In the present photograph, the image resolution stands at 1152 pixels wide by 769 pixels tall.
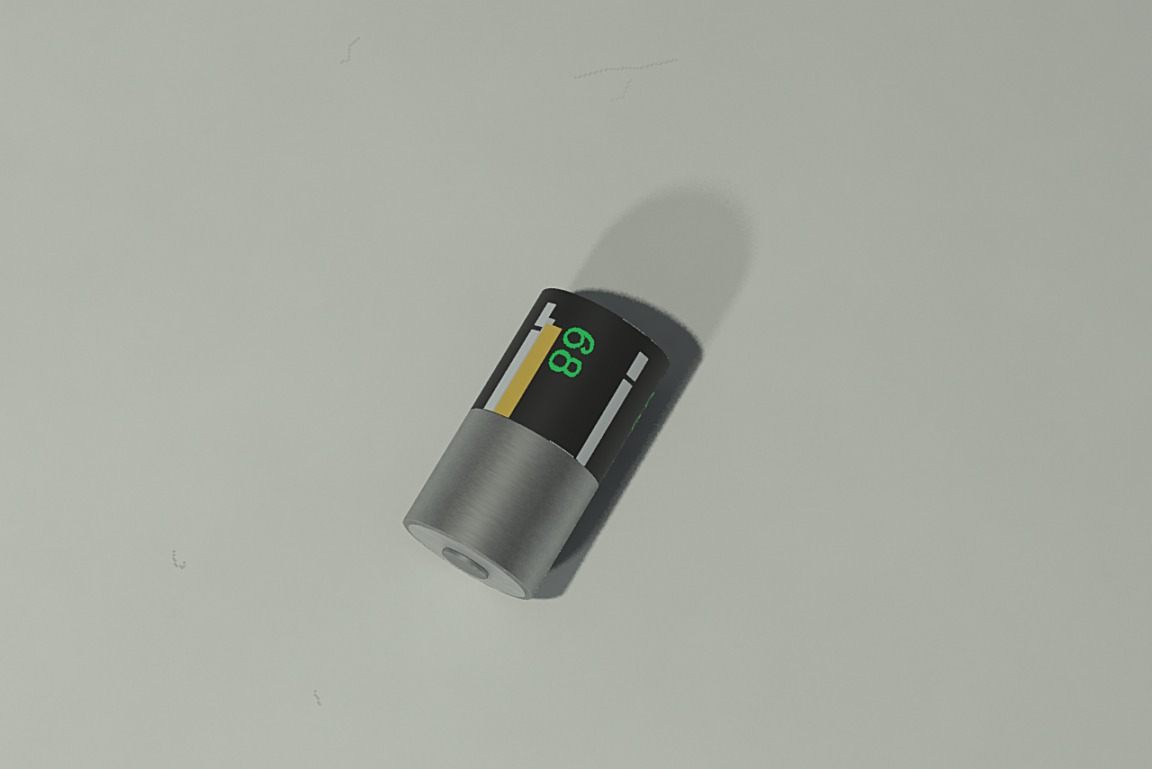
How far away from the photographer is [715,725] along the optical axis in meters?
0.803

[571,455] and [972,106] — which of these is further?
[972,106]

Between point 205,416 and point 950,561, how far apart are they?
170 mm

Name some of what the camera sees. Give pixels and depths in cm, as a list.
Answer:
- battery [537, 442]: 78.5 cm

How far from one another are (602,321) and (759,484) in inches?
2.22

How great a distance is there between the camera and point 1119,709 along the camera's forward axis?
0.804 meters

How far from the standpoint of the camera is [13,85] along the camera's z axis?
0.840 metres

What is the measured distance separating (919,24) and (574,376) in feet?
0.417

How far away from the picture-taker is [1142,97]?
840 mm

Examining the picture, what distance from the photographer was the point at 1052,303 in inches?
32.59

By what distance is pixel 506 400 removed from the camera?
790 mm

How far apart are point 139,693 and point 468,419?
9.5cm

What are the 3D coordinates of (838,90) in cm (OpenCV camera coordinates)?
(6.0, -6.8, 84.0)

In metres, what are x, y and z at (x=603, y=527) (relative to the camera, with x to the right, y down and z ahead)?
(0.006, 0.032, 0.814)

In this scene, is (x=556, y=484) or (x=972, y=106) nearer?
(x=556, y=484)

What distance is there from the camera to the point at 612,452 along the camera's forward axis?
2.614 ft

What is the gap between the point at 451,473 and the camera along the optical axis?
0.788 metres

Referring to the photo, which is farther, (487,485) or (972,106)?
(972,106)
